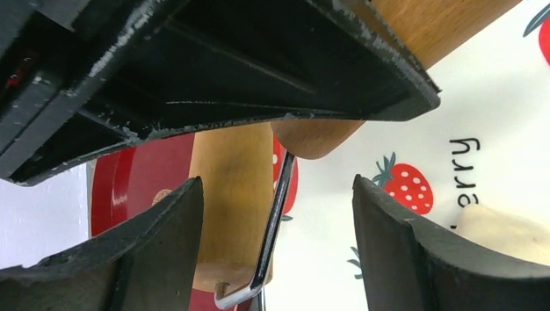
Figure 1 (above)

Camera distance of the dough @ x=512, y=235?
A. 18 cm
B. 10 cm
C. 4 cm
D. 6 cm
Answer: A
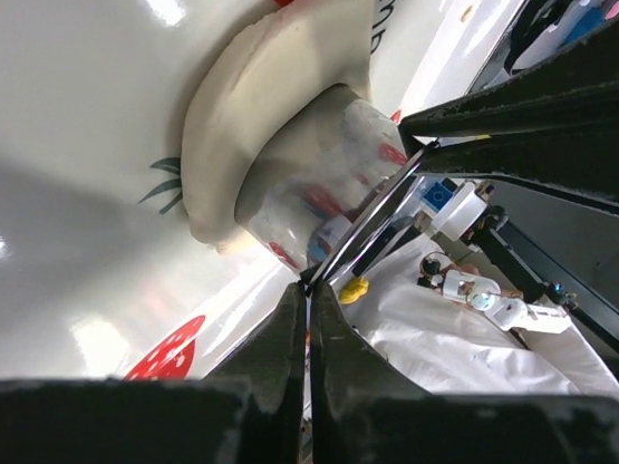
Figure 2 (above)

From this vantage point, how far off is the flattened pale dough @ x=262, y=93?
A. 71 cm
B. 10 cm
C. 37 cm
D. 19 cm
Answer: B
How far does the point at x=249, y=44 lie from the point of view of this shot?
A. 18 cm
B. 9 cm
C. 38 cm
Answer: B
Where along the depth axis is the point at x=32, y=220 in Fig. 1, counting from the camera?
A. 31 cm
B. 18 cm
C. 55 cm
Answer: C
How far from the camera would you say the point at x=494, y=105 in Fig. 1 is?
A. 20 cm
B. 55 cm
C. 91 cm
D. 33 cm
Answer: A
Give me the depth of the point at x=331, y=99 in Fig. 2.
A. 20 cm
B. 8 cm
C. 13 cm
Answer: C
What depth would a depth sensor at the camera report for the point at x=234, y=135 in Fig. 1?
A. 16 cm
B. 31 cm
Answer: A
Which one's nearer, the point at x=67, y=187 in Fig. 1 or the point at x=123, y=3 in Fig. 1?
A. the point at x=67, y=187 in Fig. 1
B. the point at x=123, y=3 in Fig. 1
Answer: B
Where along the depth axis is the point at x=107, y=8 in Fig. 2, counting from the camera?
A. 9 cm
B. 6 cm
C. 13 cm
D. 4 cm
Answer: B
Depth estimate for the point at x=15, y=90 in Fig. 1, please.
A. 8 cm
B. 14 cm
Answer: A
